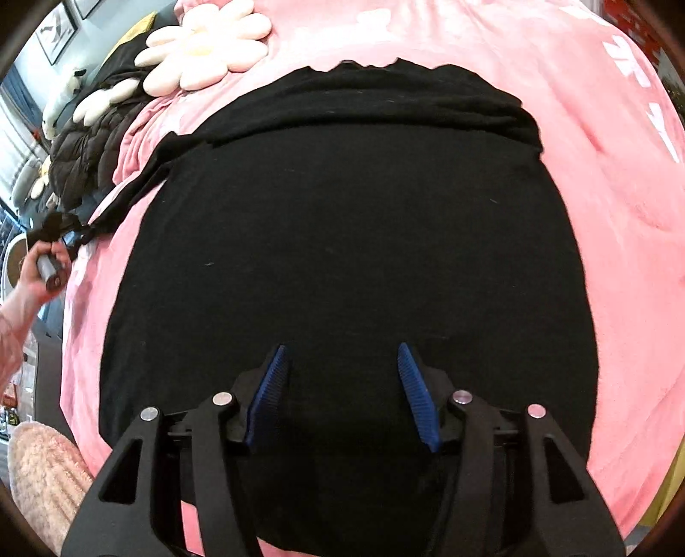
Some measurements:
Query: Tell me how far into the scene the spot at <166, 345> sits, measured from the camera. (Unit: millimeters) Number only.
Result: 161
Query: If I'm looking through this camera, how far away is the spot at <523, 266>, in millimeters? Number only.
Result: 132
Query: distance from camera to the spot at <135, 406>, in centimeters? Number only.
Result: 14.7
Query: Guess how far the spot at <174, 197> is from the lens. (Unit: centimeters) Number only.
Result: 23.0
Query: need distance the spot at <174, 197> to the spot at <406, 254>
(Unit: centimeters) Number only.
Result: 24.2
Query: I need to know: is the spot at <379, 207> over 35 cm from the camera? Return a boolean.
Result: false
